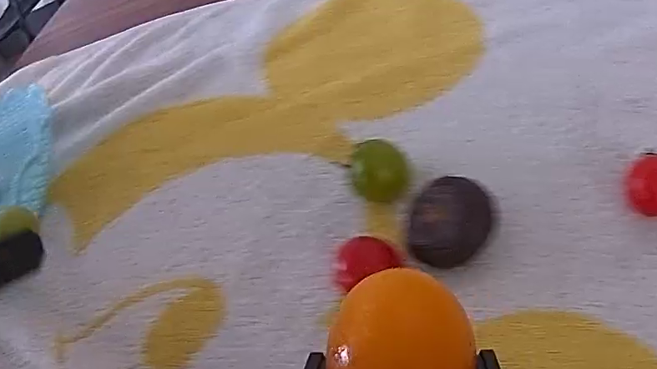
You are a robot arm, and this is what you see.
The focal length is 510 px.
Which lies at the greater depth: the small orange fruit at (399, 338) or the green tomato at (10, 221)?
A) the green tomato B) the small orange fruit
A) the green tomato
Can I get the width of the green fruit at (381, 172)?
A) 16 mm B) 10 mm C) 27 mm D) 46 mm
C) 27 mm
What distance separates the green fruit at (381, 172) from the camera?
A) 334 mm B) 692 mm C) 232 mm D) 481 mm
C) 232 mm
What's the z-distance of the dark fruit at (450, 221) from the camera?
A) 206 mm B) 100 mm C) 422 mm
A) 206 mm
